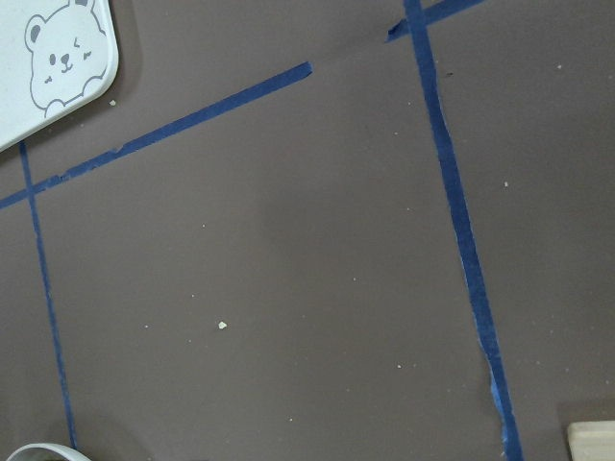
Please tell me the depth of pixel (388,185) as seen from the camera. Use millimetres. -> ~279 millimetres
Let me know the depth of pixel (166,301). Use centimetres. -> ~36.8 centimetres
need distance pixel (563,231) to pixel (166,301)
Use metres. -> ~0.291 metres
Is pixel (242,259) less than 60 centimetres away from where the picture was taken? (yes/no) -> yes
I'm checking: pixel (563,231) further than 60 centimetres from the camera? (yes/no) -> no
